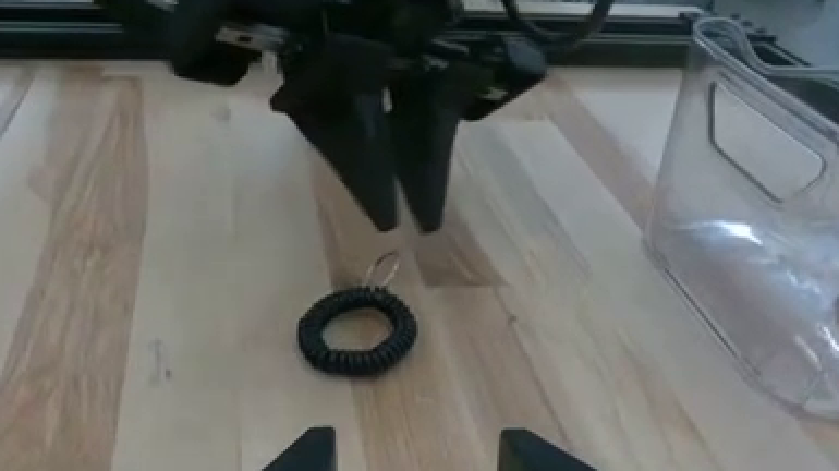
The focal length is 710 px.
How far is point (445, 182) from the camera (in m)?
0.32
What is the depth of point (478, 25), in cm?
57.8
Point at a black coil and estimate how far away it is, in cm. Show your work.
Position in the image: (365, 297)
Opposite edges: (299, 331), (417, 331)
Size in the image = 417 − 299 = 118 px
Actual size ≈ 4.8 cm
Distance = focal length × actual size / size in the image = 710 × 4.8 / 118 = 28.9 cm
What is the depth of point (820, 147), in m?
0.24
